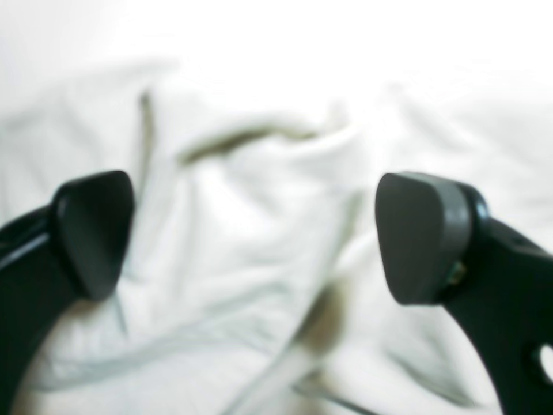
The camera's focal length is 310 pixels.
1. Report the depth value at the spot at (288, 392). Use cm.
15.6
2. Nearer to camera: the spot at (477, 38), or the spot at (135, 342)?
spot at (135, 342)
3. How far away does the spot at (469, 146) sit from the point where this was shot? Use cm.
19.9
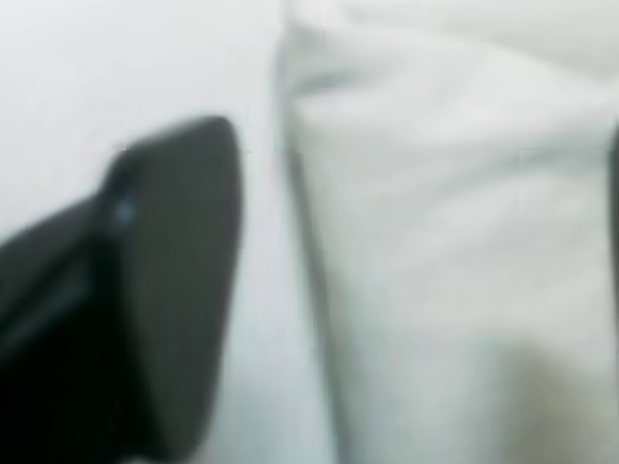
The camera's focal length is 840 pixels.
4. Report the depth value at the spot at (392, 209). Use cm.
18.5
5. Nearer to camera: the spot at (0, 323), or the spot at (358, 407)?
spot at (0, 323)
6. How far away does the spot at (146, 102) sit from the point where this was shot? Use cm.
17.6
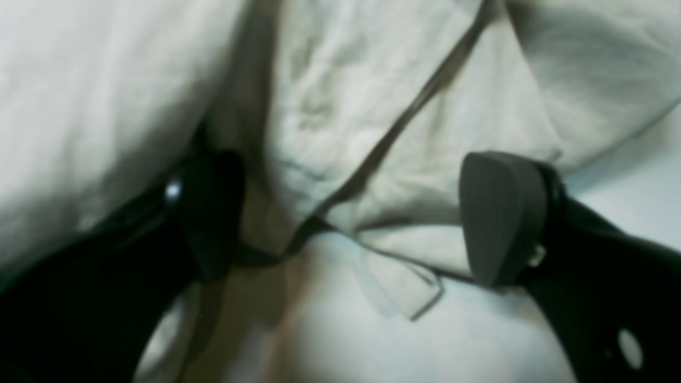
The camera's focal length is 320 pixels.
7. Report the depth value at the spot at (227, 51). Use cm.
9.0
8. Nearer to camera: the spot at (523, 194), or the spot at (133, 12)?
spot at (523, 194)
9. How far away does the spot at (226, 18) sit from the point where this was shot? Use cm.
8.8
